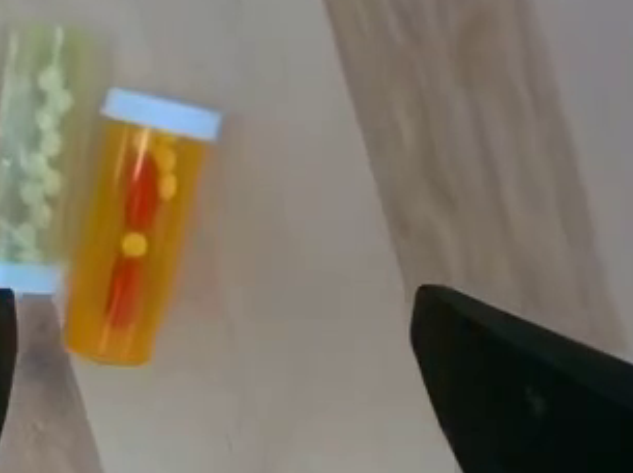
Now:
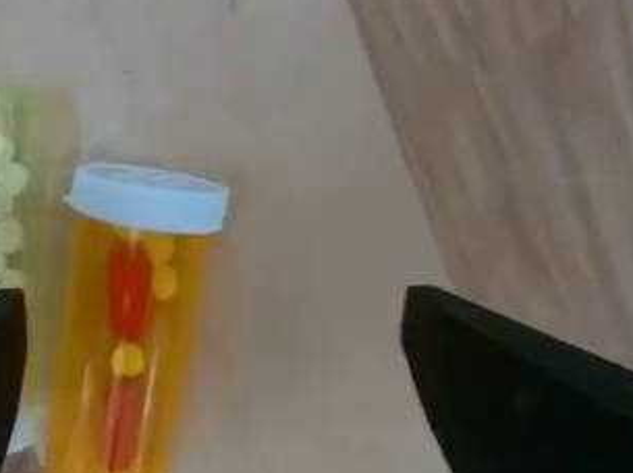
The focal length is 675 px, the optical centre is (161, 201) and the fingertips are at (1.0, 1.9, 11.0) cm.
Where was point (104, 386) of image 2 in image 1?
[116, 265]
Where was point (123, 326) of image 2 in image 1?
[132, 220]
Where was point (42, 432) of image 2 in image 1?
[67, 286]
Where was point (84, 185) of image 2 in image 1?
[115, 99]
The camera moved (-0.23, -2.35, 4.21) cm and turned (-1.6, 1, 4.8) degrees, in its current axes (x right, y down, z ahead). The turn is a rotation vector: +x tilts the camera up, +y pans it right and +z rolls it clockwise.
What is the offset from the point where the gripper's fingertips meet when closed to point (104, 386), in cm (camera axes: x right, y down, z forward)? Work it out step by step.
Match in image 1: (116, 265)
Lens distortion: small
With the camera's turn undone = (116, 265) rotated by (1.6, -1, -4.8) degrees = (109, 250)
Parallax in y = 250 - 386 = -136 px
Pixels from centre = 250 - 201 = 49 px
Depth = (focal length * move down - pixels from centre * move ahead) / parallax = (675 * (-2.35) - 49 * 4.21) / (-136) = (-1586.25 - 206.29) / (-136) = -1792.54 / (-136) = 13.2 cm
Right of the camera = (x - centre x) * depth / focal length = (104 - 161) * 13.2 / 675 = -1.1 cm
Down from the camera = (y - centre y) * depth / focal length = (386 - 201) * 13.2 / 675 = 3.6 cm
Offset = (right, down, depth) - fingertips = (-1.1, 3.6, 13.2) - (1.0, 1.9, 11.0) = (-2.1, 1.7, 2.2) cm
Would the fingertips close on that exact spot? no
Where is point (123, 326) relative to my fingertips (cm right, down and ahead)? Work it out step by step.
Match in image 1: (132, 220)
Lens distortion: small
With the camera's turn undone = (132, 220) rotated by (1.6, -1, -4.8) degrees = (121, 204)
Parallax in y = 204 - 326 = -122 px
Pixels from centre = 204 - 201 = 3 px
Depth = (focal length * move down - pixels from centre * move ahead) / parallax = (675 * (-2.35) - 3 * 4.21) / (-122) = (-1586.25 - 12.63) / (-122) = -1598.88 / (-122) = 13.1 cm
Right of the camera = (x - centre x) * depth / focal length = (123 - 161) * 13.1 / 675 = -0.7 cm
Down from the camera = (y - centre y) * depth / focal length = (326 - 201) * 13.1 / 675 = 2.4 cm
Offset = (right, down, depth) - fingertips = (-0.7, 2.4, 13.1) - (1.0, 1.9, 11.0) = (-1.7, 0.5, 2.1) cm
Would the fingertips close on that exact spot? no
